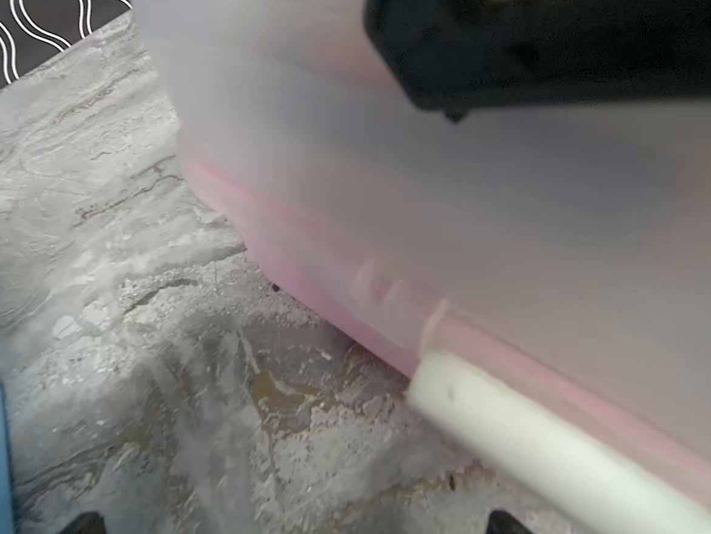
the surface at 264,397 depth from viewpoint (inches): 6.2
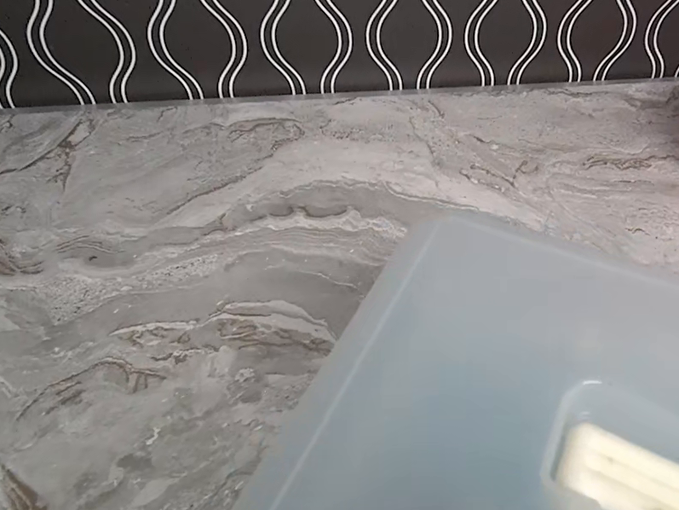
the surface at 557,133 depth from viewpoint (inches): 16.1
